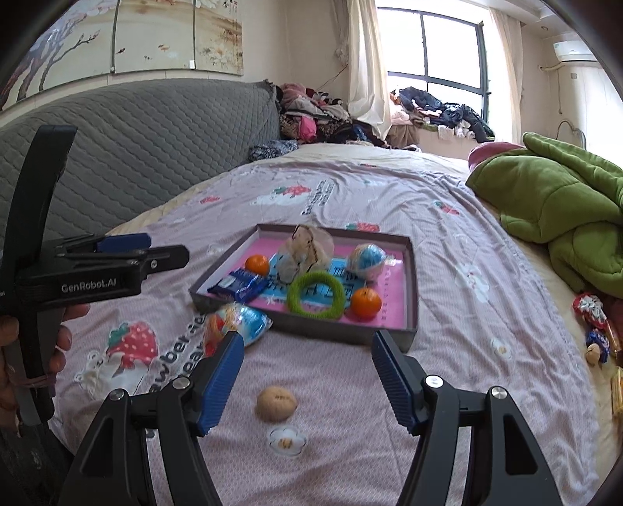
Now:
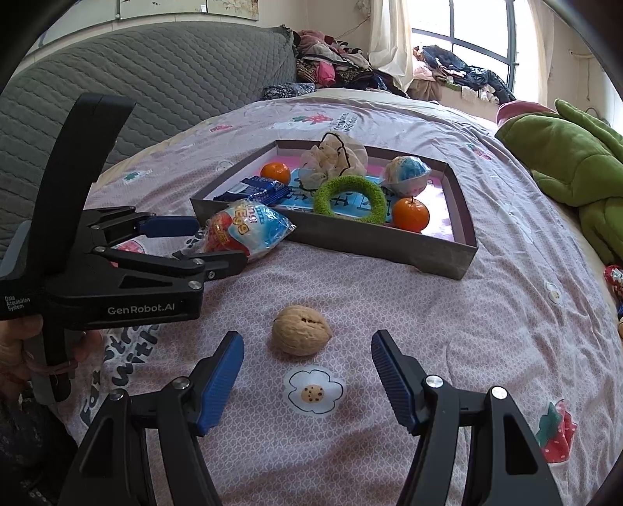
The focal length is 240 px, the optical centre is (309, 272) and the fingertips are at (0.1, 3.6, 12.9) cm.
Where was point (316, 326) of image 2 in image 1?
[286, 401]
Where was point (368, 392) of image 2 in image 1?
[323, 442]
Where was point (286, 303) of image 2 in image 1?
[266, 382]
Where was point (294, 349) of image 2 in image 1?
[272, 415]
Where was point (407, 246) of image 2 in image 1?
[360, 332]
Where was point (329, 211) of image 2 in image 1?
[299, 306]
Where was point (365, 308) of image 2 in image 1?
[323, 384]
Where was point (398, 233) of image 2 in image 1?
[351, 325]
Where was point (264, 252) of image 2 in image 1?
[250, 343]
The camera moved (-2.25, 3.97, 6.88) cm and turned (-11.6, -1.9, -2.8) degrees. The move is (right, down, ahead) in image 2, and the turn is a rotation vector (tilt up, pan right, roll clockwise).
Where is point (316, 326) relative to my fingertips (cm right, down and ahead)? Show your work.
Match in image 1: (286, 401)
Lens distortion: too large to triangulate
Depth ≈ 13.6 cm
Right of the camera = (x - centre x) * depth / focal length = (316 - 309) * 13.6 / 240 = 0.4 cm
Down from the camera = (y - centre y) * depth / focal length = (326 - 272) * 13.6 / 240 = 3.1 cm
Offset = (right, down, depth) - fingertips = (0.4, 3.1, 13.6) - (0.1, 3.6, 12.9) = (0.3, -0.5, 0.7) cm
Between the fingers? maybe
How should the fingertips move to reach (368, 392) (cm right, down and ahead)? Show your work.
Match in image 1: (323, 442)
Lens distortion: too large to triangulate
Depth ≈ 12.7 cm
Right of the camera ≈ 3.5 cm
Down from the camera ≈ 7.1 cm
Offset = (right, down, depth) - fingertips = (3.5, 7.1, 12.7) - (0.1, 3.6, 12.9) = (3.4, 3.5, -0.2) cm
Between the fingers? no
